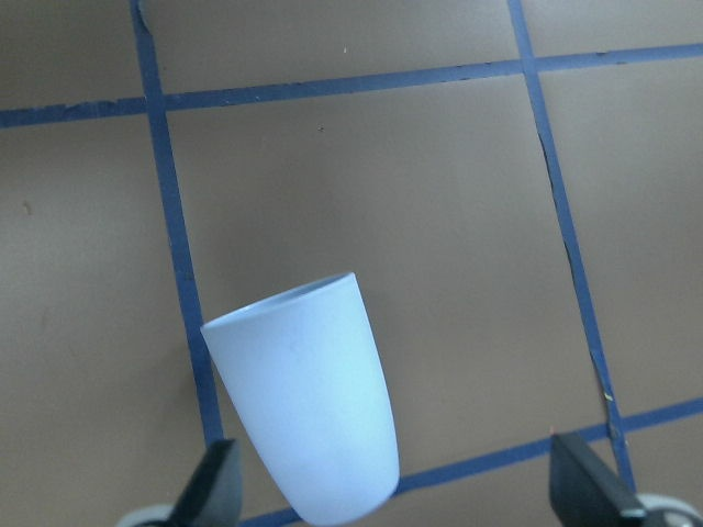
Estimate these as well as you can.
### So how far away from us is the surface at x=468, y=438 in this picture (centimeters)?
30.5cm.

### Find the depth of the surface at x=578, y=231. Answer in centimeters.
33.6cm.

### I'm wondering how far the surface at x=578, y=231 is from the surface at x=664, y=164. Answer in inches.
3.4in.

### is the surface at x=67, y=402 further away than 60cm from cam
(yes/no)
No.

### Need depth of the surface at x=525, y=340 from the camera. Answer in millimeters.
320mm.

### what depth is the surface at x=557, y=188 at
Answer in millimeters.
336mm.

